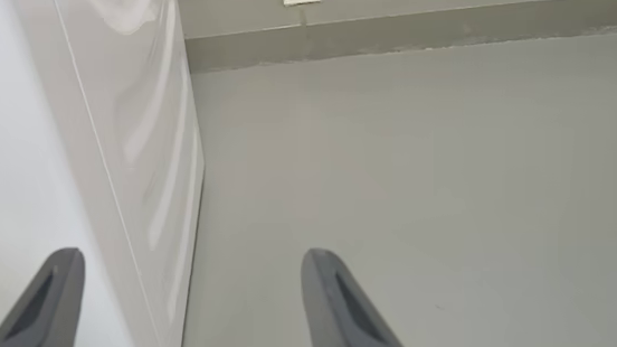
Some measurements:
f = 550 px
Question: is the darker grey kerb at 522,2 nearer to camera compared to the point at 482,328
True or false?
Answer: false

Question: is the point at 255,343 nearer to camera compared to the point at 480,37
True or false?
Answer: true

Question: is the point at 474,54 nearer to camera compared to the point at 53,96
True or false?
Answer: false

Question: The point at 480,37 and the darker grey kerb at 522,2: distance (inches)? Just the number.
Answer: 3.1

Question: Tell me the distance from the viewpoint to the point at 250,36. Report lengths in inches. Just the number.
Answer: 37.7

